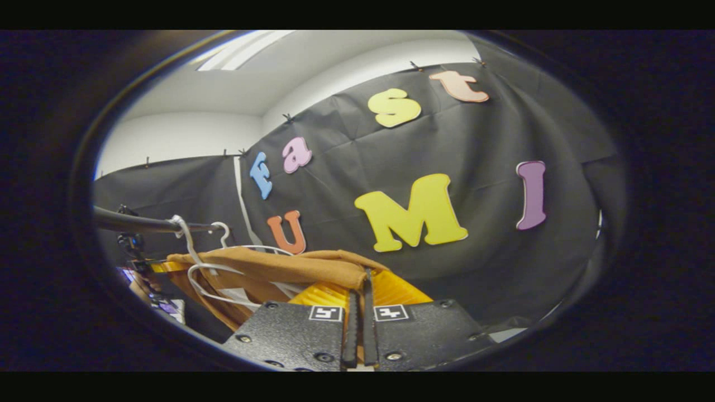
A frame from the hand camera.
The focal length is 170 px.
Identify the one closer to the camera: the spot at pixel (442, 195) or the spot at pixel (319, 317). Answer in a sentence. Weighing the spot at pixel (442, 195) against the spot at pixel (319, 317) for camera distance, the nearer is the spot at pixel (319, 317).
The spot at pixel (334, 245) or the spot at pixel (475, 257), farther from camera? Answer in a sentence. Checking the spot at pixel (334, 245) against the spot at pixel (475, 257), the farther from the camera turns out to be the spot at pixel (334, 245).
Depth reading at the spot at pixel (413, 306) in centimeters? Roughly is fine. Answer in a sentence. The spot at pixel (413, 306) has a depth from the camera of 7 centimetres.
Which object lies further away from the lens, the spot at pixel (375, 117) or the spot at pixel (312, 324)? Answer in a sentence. Between the spot at pixel (375, 117) and the spot at pixel (312, 324), the greater distance from the camera belongs to the spot at pixel (375, 117).
